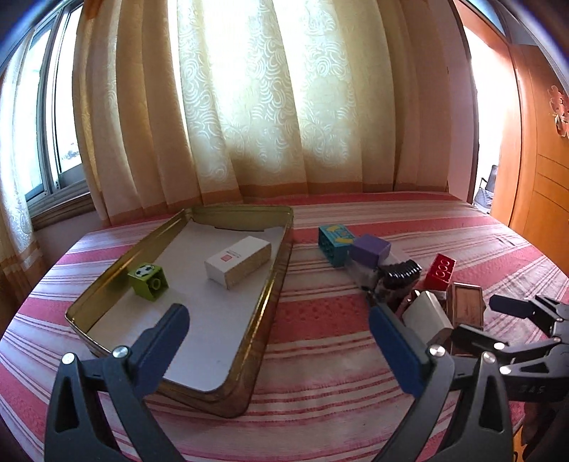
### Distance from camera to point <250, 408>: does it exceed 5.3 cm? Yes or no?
yes

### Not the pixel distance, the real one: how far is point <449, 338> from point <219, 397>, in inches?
7.2 in

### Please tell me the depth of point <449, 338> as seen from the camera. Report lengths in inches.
5.1 in

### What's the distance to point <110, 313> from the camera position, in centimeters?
19.2 cm

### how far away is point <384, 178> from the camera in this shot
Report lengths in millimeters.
531 mm

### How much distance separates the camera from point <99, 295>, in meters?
0.182 m

